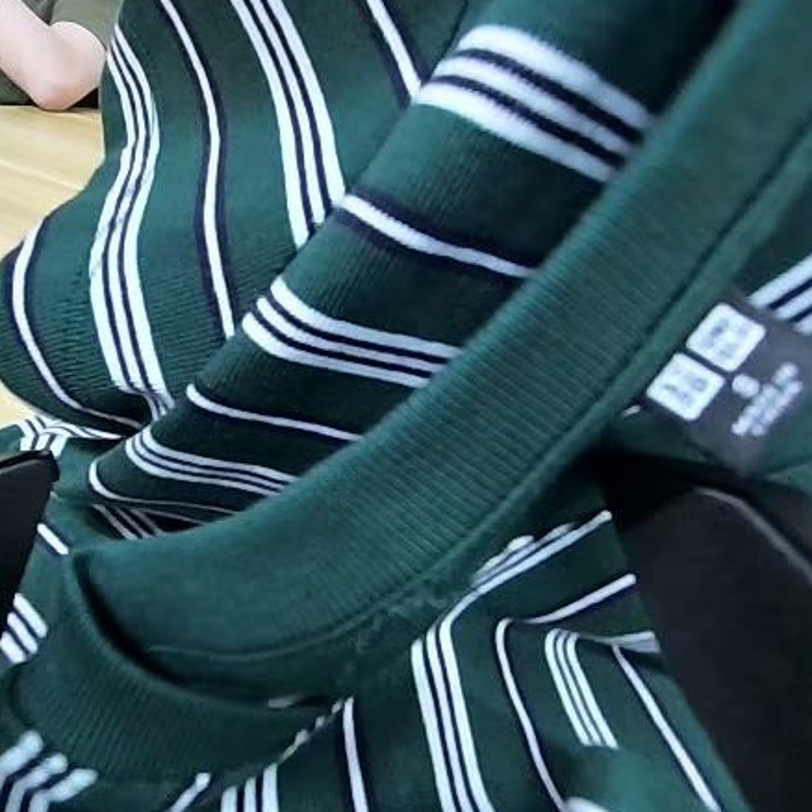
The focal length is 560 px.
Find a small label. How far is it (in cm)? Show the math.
Location: (746, 371)
Edges: (690, 338), (784, 416)
Size in the image = sqrt((784 - 690)^2 + (416 - 338)^2) = 122 px
Actual size ≈ 1.6 cm
Distance = focal length * actual size / size in the image = 560 * 1.6 / 122 = 7.3 cm
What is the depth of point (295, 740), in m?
0.102
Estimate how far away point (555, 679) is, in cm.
12.6
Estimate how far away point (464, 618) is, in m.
0.134
